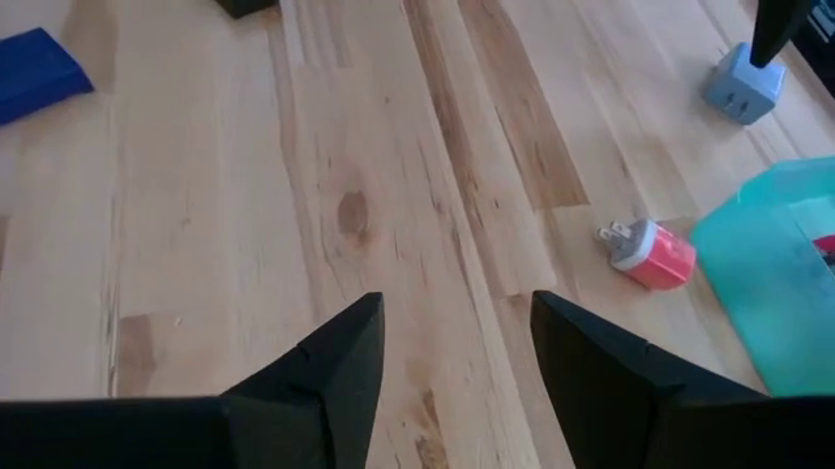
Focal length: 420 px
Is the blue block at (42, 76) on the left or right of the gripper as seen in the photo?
Left, no doubt.

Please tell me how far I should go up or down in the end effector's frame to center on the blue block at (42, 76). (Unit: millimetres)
Go 56 millimetres up.

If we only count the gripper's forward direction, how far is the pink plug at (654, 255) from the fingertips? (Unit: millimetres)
121 millimetres or so.

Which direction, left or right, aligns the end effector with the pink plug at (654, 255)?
The pink plug at (654, 255)? right.

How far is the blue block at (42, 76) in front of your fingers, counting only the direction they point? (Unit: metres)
Approximately 0.125 metres.

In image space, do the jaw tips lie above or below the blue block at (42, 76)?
In the picture, the jaw tips are below the blue block at (42, 76).

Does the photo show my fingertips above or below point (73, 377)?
In the photo, the fingertips are above point (73, 377).

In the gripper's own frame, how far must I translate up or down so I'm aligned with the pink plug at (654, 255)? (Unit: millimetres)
It's 39 millimetres down.

